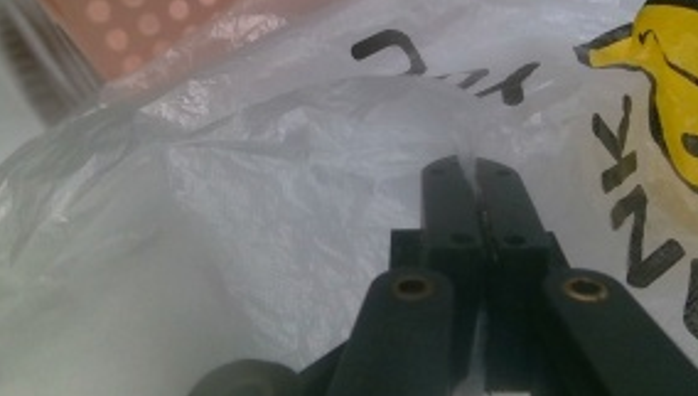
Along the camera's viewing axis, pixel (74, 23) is 229 millimetres out.
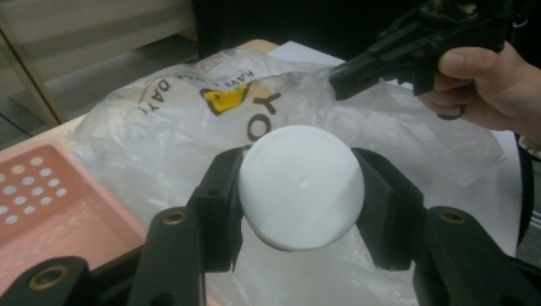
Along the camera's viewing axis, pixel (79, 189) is 300 millimetres out.
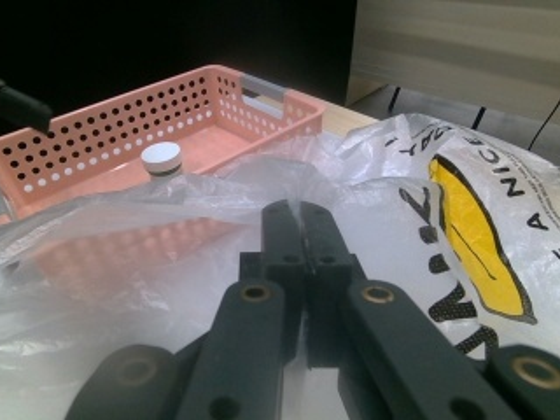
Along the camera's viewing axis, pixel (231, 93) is 480 millimetres out.
